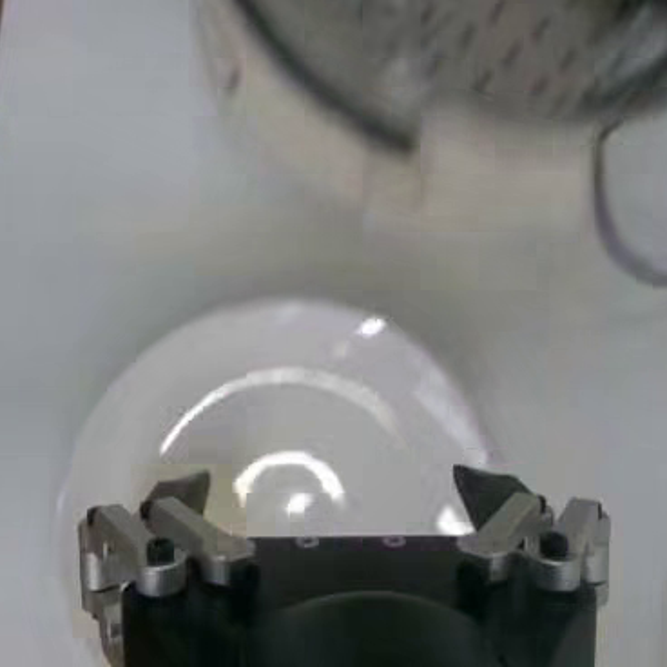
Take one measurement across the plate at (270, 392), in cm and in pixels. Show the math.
Real size: about 29.0 cm
Edges: (61, 501), (459, 389)
Apparent size = sqrt((459 - 61)^2 + (501 - 389)^2) = 413 px
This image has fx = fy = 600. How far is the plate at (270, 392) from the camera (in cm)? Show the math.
Distance from the camera = focal length * real size / apparent size = 600 * 29.0 / 413 = 42.1 cm
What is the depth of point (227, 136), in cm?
43.2
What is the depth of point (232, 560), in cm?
14.9
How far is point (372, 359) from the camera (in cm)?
43.9
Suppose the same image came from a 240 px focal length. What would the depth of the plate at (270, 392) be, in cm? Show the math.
Distance from the camera = focal length * real size / apparent size = 240 * 29.0 / 413 = 16.9 cm
